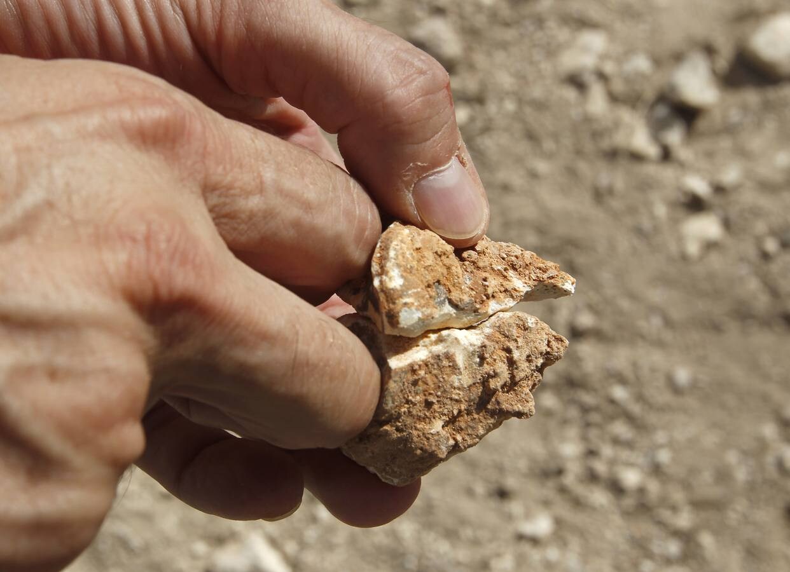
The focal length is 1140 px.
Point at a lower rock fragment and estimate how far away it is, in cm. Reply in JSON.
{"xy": [448, 389], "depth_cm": 23.5}
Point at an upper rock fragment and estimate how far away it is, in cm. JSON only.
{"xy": [447, 281], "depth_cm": 23.3}
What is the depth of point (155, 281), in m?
0.19
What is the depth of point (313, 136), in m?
0.29
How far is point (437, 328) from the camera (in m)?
0.24
